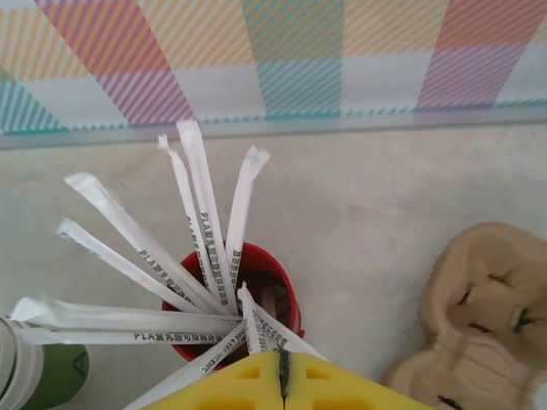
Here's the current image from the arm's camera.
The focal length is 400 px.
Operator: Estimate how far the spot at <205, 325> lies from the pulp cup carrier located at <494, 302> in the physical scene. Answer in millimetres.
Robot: 234 millimetres
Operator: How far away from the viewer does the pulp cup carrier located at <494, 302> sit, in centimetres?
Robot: 32.5 centimetres
